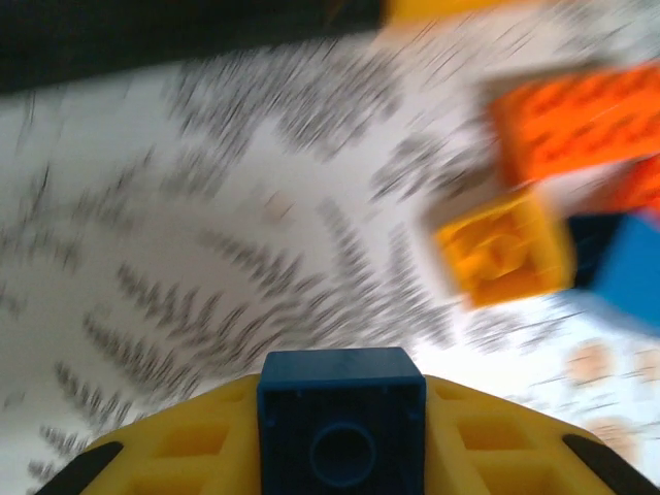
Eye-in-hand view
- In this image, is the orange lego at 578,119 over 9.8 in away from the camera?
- no
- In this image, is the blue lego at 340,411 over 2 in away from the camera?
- yes
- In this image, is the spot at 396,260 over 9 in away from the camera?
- no
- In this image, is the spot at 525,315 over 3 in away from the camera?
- yes
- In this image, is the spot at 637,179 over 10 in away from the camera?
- no
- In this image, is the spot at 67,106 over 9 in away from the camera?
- no
